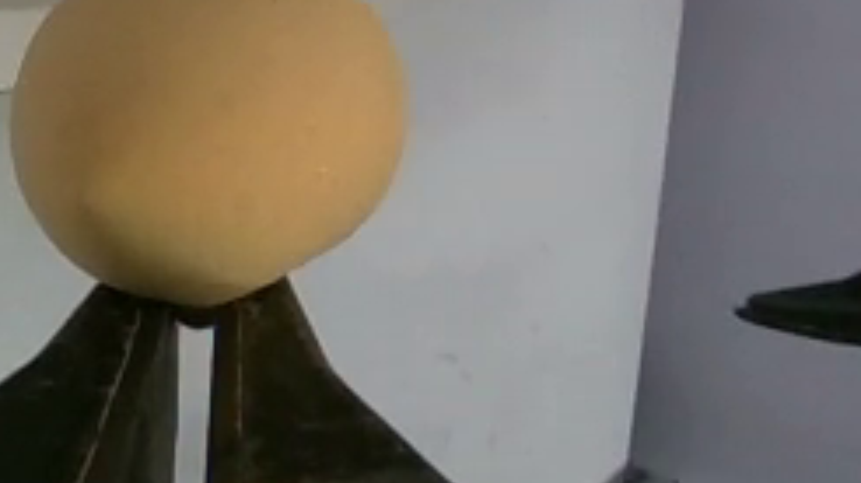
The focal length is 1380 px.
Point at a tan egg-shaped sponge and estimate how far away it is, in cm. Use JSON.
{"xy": [208, 117], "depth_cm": 12.0}
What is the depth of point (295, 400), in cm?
9.9
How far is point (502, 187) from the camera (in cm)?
57.6
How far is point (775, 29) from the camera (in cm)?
75.0
